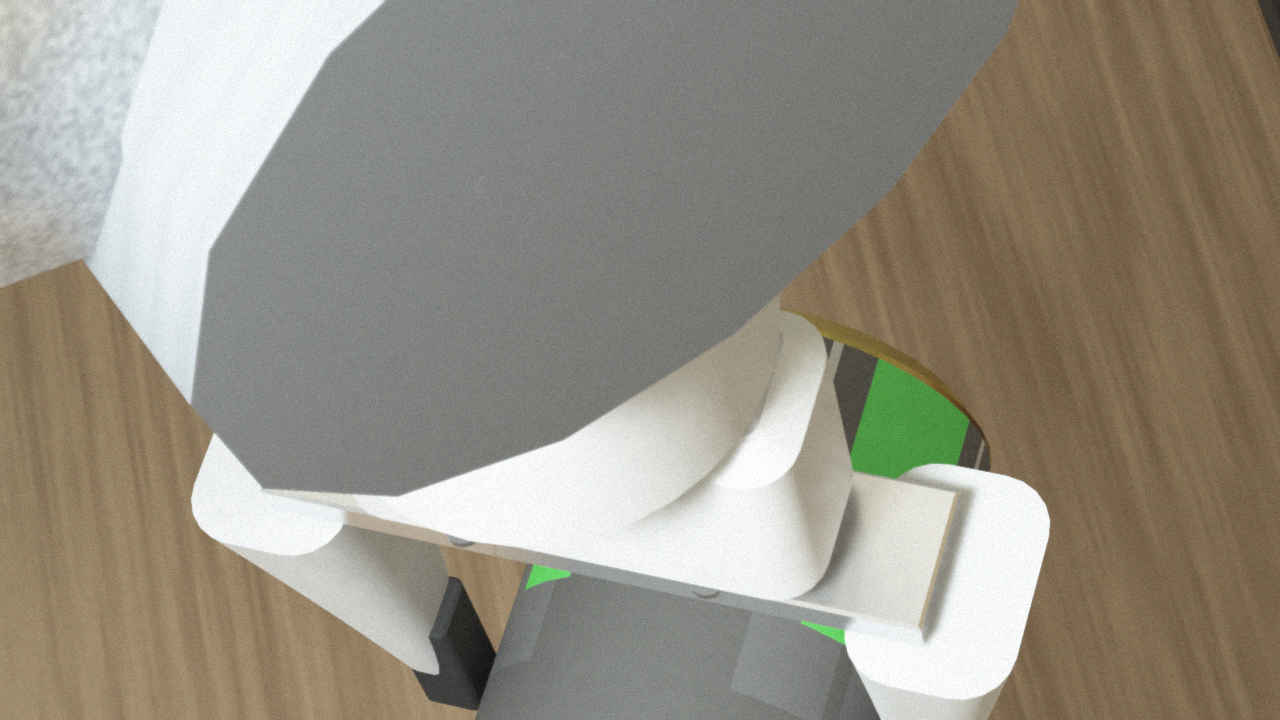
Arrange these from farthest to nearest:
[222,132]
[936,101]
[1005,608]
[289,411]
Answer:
[1005,608]
[936,101]
[289,411]
[222,132]

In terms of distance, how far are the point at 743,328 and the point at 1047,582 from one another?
1.650ft

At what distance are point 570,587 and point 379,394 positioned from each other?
0.700 feet

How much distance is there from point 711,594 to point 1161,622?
0.450m

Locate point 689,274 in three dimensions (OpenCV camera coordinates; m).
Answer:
(0.005, -0.008, 0.327)

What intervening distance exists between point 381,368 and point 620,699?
20.6 centimetres

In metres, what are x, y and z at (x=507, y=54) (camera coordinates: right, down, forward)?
(-0.011, -0.025, 0.277)

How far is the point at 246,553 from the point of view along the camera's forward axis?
472mm

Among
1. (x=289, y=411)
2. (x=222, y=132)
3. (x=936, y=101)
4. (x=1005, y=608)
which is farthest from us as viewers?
(x=1005, y=608)

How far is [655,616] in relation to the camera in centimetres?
50.7

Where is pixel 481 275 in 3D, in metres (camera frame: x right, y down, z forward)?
(-0.014, -0.007, 0.302)

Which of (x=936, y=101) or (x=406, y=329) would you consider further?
(x=936, y=101)

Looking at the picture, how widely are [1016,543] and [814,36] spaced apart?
0.516ft

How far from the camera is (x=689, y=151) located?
12.13 inches

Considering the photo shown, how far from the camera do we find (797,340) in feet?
1.366

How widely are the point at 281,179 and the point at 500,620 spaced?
0.614 m

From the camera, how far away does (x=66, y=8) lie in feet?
0.870

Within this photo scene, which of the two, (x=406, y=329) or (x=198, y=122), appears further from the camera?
(x=406, y=329)

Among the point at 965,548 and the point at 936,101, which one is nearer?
the point at 936,101

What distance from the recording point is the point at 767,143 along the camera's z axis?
0.316m

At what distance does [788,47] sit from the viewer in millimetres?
305

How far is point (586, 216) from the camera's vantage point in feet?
1.001

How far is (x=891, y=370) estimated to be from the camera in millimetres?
527
